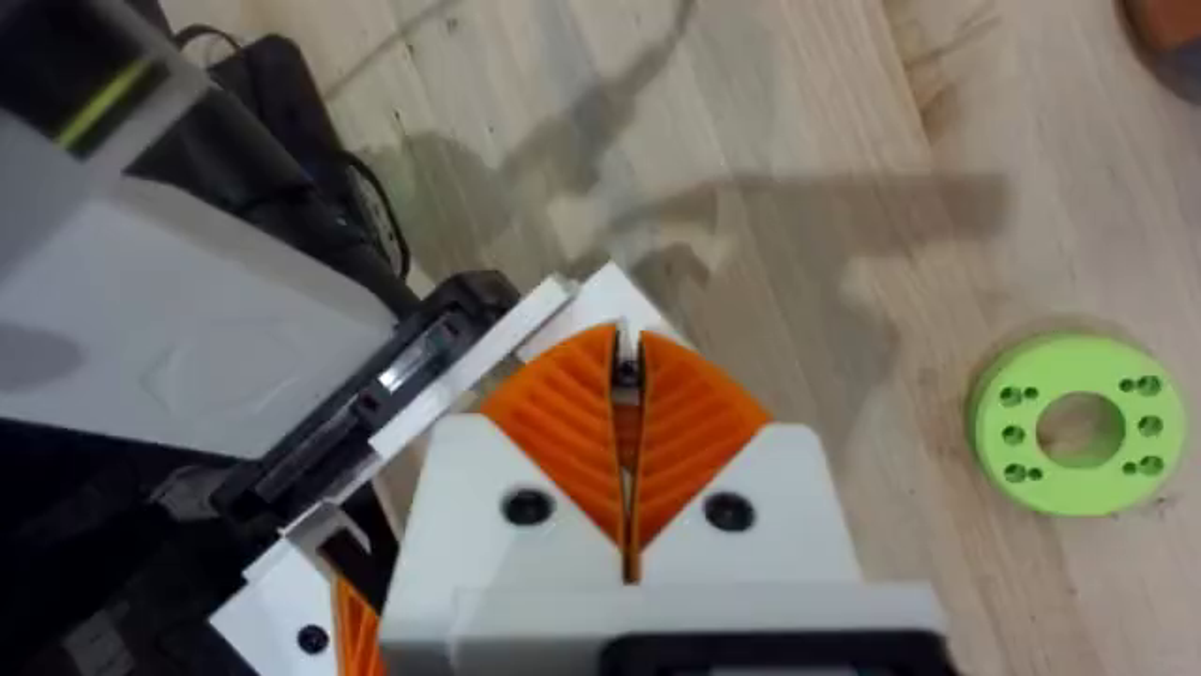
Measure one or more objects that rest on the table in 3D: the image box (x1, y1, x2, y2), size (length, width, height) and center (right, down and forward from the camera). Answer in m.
green plastic ring: [966, 334, 1186, 516], [0.092, 0.086, 0.021], [0.225, 0.040, 0.330] m

